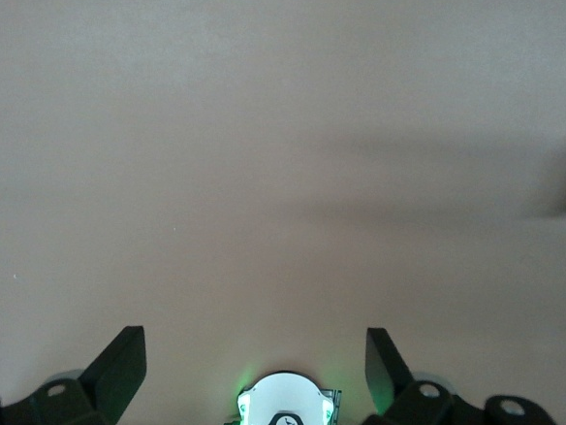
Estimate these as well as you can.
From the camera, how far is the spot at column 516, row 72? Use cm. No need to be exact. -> Estimated at 54 centimetres.
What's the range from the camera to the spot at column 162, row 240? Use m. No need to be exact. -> Depth: 0.64 metres.
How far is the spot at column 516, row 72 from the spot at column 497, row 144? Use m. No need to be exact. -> It's about 0.10 metres.
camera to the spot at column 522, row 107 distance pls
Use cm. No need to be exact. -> It's roughly 56 centimetres from the lens.
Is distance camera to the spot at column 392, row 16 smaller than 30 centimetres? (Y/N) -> N.
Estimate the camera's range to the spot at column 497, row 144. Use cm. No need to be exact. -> I'd say 58 centimetres.
